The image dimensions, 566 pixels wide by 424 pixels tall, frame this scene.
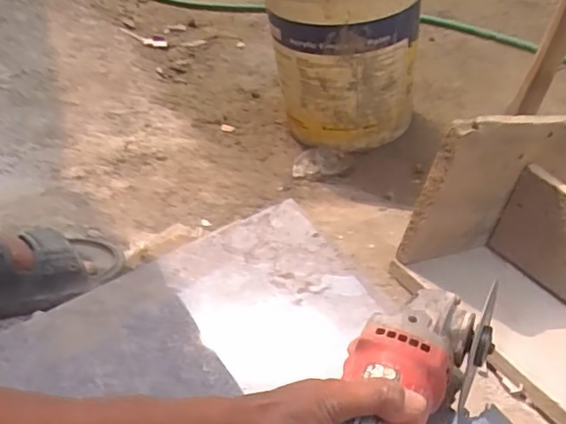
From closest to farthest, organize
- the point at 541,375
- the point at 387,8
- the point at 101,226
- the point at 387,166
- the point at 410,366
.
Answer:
the point at 410,366
the point at 541,375
the point at 101,226
the point at 387,8
the point at 387,166

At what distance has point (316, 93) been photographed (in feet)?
3.478

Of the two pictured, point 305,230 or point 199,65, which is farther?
point 199,65

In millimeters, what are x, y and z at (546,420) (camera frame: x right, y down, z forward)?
(239, 189, 509)

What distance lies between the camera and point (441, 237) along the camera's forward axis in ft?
2.167

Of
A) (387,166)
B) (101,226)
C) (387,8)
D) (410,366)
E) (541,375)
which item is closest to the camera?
(410,366)

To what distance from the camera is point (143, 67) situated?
4.535 ft

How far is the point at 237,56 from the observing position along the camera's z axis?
1507 millimetres

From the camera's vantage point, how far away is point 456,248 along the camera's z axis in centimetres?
69.5

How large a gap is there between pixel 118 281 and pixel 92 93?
0.768 m

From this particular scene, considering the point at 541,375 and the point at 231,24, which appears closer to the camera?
the point at 541,375

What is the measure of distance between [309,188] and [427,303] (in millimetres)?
616

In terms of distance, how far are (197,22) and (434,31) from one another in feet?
2.326

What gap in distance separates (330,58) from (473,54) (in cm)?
64.4

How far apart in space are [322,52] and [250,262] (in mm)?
548

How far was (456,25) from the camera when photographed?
1530mm

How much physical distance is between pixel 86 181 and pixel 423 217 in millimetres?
543

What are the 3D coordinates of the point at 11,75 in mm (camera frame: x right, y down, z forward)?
(-589, -299, 1258)

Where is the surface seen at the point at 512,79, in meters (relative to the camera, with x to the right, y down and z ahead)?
(0.551, -0.318, 1.327)

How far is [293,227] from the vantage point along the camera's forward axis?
23.24 inches

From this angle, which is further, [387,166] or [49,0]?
[49,0]

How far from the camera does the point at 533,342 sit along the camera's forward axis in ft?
1.882

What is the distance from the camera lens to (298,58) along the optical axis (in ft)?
3.361
